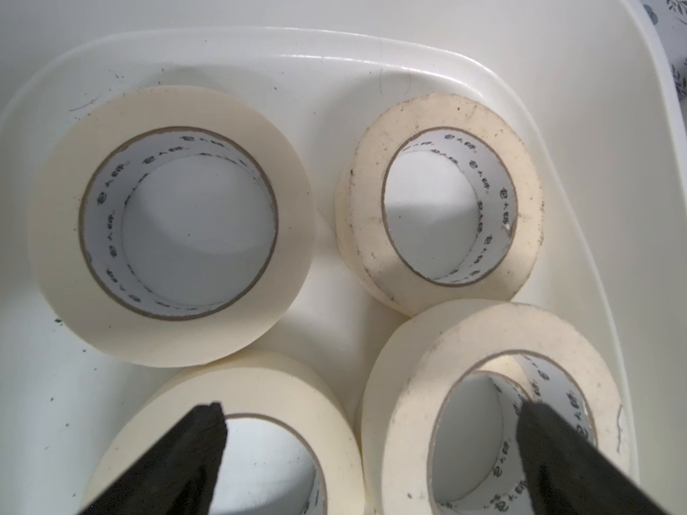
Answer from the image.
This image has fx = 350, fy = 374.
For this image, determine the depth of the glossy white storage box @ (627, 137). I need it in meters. 0.181
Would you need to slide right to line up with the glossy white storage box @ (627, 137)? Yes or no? yes
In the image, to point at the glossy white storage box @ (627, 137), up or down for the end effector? up
